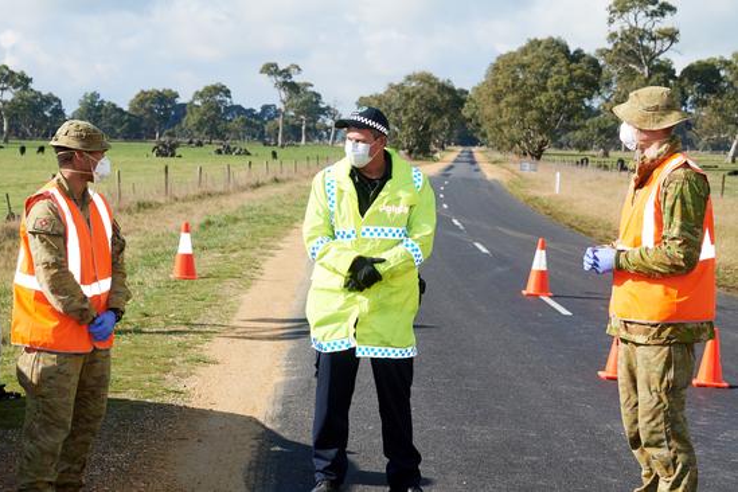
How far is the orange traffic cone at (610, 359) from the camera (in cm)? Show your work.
Edge pixels: (613, 338), (612, 380)
True size ≈ 37.8 cm
Size in the image = √((613 - 612)² + (380 - 338)²) = 42 px
Focal length ≈ 890 px
Depth = focal length × true size / size in the image = 890 × 37.8 / 42 = 801.0 cm
